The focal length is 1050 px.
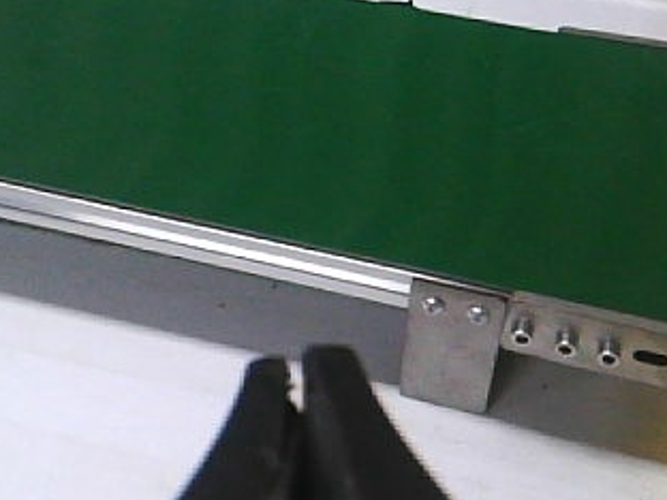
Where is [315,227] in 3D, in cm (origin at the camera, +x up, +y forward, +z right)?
(0.8, 37.7, -0.7)

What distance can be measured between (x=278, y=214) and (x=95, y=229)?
6.9 centimetres

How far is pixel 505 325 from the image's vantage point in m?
0.364

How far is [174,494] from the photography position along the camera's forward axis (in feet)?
1.267

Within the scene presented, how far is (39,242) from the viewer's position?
0.462m

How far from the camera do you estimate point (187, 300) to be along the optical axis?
17.44 inches

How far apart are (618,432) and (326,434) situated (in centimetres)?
33.1

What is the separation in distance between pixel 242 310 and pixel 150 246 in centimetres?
6.7

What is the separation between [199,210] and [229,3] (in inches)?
4.99

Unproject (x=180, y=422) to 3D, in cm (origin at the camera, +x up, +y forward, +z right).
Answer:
(-6.5, 40.6, -5.8)

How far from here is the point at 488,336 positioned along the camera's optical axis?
37.0cm

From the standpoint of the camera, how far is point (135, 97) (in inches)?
16.59

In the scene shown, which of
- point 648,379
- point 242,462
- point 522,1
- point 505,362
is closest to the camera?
point 242,462

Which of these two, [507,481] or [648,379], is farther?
[507,481]

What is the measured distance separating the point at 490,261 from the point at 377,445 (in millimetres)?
279

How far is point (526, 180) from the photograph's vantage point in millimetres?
393

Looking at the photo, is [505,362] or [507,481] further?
[505,362]

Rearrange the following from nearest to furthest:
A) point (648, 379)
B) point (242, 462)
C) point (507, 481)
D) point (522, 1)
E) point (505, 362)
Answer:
point (242, 462) → point (648, 379) → point (507, 481) → point (505, 362) → point (522, 1)

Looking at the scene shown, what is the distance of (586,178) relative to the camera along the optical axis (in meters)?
0.394

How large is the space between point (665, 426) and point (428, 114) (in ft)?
0.479

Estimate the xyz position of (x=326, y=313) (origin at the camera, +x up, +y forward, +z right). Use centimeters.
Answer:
(-2.6, 44.1, -0.3)

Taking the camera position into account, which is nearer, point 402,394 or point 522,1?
point 402,394

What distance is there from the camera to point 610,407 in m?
0.411
